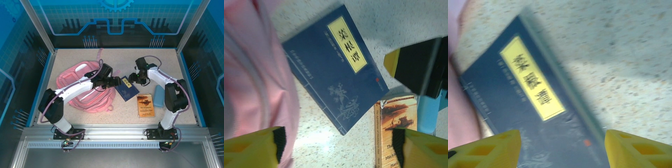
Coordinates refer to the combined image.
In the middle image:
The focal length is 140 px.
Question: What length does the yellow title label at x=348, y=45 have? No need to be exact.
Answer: Around 93 mm, longest side.

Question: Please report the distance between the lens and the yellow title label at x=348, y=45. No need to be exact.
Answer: The camera is 230 mm from the yellow title label at x=348, y=45.

